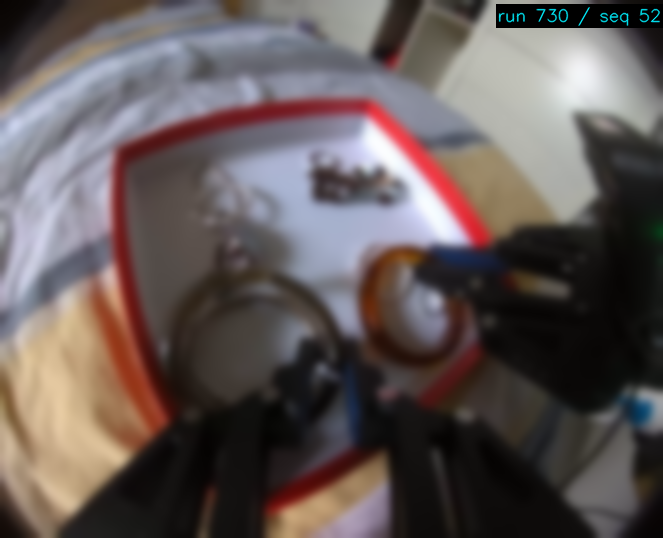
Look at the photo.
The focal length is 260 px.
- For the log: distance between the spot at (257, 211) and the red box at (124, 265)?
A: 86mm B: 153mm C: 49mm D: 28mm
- A
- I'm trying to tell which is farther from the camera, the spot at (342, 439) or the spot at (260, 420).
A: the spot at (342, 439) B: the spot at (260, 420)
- A
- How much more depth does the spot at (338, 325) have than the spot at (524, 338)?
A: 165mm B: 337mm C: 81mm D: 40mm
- D
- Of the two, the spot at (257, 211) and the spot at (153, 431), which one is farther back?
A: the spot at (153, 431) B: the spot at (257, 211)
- B
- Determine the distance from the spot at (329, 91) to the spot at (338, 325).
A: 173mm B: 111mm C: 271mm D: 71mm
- C
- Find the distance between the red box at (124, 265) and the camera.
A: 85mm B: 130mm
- A
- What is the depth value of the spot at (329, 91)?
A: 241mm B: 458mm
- A
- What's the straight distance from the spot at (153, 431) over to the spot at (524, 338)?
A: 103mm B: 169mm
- B
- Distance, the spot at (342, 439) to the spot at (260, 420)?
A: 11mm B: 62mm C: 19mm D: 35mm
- B
